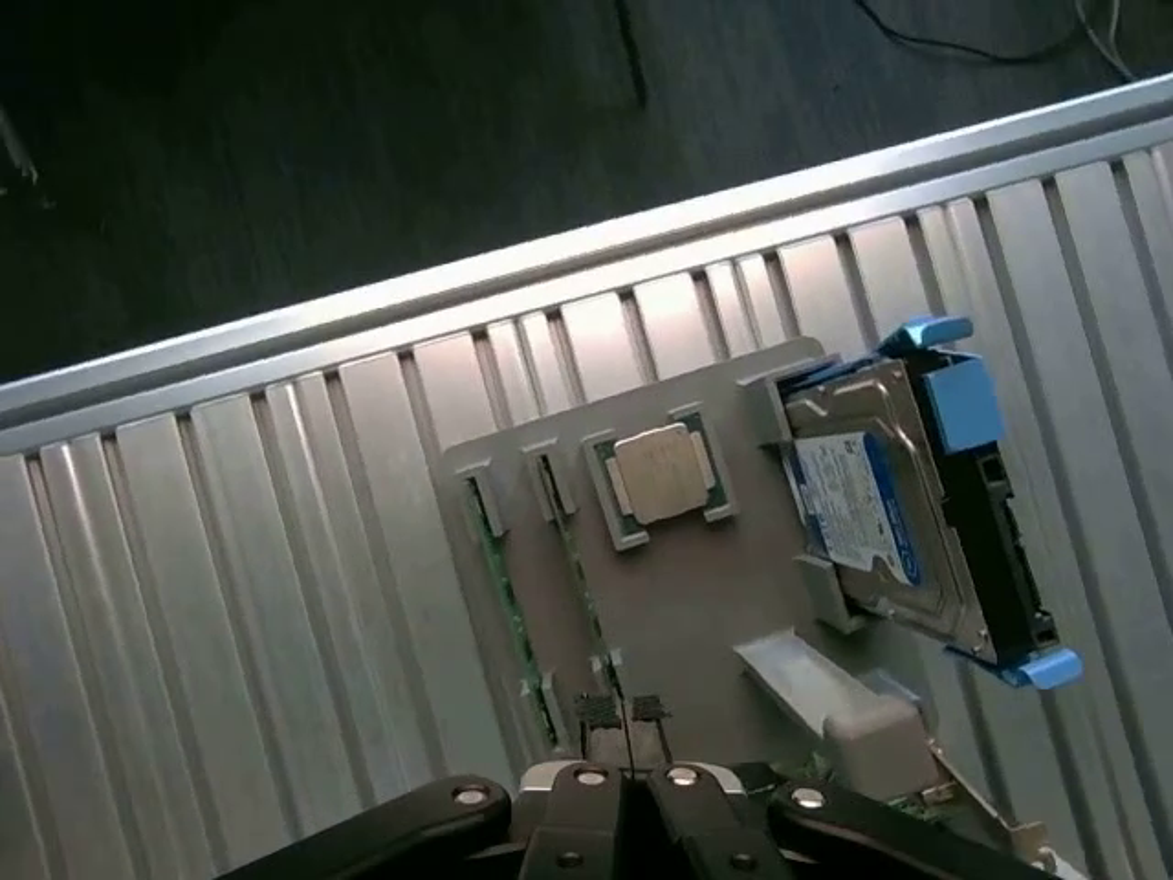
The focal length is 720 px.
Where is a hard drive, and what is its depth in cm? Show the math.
Location: (898, 477)
Endpoints: (869, 357), (944, 641)
Apparent span = √((944 - 869)² + (641 - 357)²) = 294 px
Actual span ≈ 10.3 cm
Distance = focal length × actual span / apparent span = 720 × 10.3 / 294 = 25.2 cm
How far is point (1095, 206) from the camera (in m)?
0.39
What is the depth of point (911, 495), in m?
0.24
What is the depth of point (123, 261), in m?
1.21
